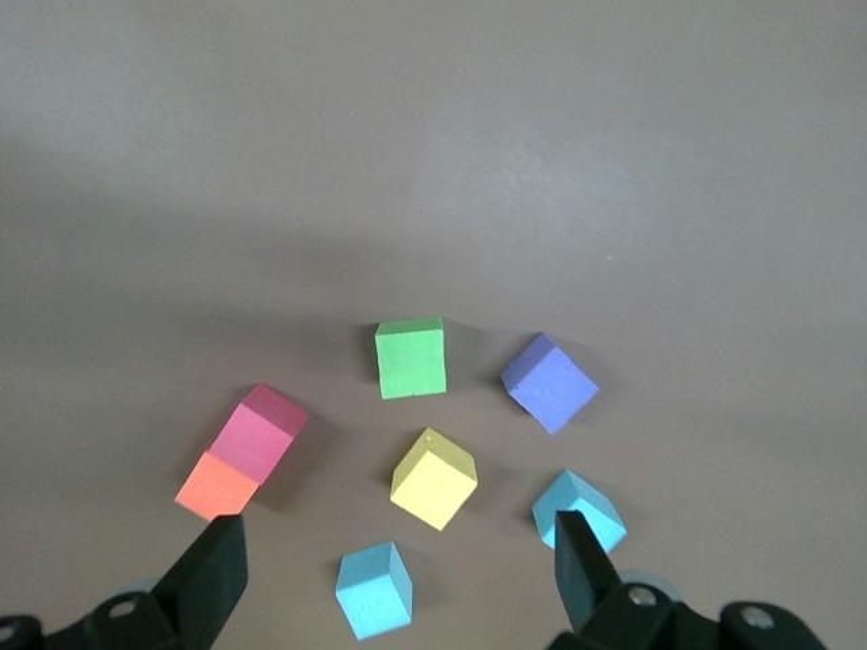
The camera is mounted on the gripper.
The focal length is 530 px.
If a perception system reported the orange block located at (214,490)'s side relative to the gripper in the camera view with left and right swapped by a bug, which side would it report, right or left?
right
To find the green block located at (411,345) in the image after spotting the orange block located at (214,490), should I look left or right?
right
